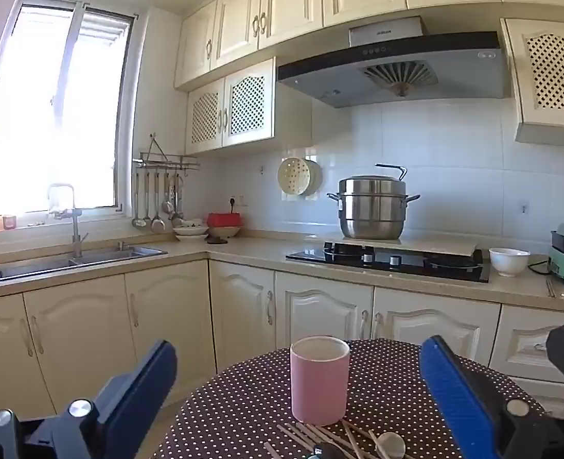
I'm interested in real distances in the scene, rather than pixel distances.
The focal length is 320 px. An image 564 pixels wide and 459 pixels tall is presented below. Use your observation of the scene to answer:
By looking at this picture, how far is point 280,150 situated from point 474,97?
111.1 centimetres

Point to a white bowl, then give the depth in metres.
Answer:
[507,261], 0.825 metres

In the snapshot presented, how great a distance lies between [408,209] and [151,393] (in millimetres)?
1495

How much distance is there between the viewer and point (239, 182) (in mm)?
2120

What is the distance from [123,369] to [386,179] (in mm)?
1302

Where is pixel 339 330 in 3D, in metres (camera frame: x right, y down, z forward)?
(0.197, 0.346, 1.041)

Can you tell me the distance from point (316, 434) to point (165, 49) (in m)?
2.183

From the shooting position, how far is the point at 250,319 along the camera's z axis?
1.315m

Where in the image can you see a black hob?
(387,260)

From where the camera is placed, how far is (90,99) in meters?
1.518

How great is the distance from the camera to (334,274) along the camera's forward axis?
3.419ft

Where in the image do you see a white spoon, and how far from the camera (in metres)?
(390,448), 0.297 metres

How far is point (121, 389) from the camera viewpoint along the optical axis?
0.076 meters

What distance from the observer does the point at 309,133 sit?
1.718 meters

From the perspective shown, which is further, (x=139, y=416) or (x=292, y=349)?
(x=292, y=349)

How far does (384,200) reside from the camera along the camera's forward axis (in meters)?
1.155

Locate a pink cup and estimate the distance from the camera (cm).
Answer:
(320,381), 37.1 cm

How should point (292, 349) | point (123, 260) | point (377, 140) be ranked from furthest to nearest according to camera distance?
point (377, 140) > point (123, 260) > point (292, 349)

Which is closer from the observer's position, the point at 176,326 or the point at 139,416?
the point at 139,416

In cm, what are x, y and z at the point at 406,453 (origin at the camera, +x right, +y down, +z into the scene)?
(15.3, 27.5, 29.9)

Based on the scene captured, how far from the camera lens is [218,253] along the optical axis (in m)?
1.407

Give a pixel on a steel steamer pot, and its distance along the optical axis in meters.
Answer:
(372, 208), 1.167 meters

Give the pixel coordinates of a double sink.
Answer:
[72, 262]
